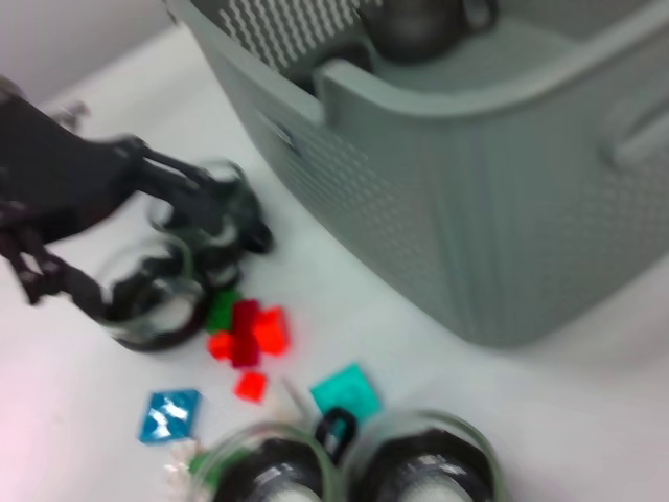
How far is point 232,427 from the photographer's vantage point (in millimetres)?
376

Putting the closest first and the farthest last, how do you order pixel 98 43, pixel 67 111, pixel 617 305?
1. pixel 617 305
2. pixel 67 111
3. pixel 98 43

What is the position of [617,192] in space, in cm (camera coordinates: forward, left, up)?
(28.2, -12.2, 2.8)

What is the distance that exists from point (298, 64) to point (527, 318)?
34.8cm

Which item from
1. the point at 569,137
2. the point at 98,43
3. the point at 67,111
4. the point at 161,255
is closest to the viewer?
the point at 569,137

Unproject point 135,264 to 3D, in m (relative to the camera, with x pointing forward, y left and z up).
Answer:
(0.486, 0.157, -0.007)

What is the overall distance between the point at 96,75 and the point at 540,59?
1.498ft

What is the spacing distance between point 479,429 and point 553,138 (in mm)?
170

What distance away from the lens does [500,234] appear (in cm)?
26.9

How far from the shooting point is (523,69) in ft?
1.721

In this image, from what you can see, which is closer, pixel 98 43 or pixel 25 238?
pixel 25 238

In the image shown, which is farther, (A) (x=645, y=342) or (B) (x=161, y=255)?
(B) (x=161, y=255)

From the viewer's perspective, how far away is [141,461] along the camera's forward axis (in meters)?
0.379

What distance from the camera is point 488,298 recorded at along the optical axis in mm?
308

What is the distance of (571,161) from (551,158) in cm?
1.2

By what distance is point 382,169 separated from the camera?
0.272 m

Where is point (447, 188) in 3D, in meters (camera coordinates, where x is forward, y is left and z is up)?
(0.250, -0.042, 0.026)

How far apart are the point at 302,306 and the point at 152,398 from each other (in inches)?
4.31

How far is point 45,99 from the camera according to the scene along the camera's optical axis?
0.689 metres

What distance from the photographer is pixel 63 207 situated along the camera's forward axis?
1.113 feet

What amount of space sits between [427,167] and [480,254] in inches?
2.20

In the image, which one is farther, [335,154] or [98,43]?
[98,43]

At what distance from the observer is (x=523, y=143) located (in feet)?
0.746
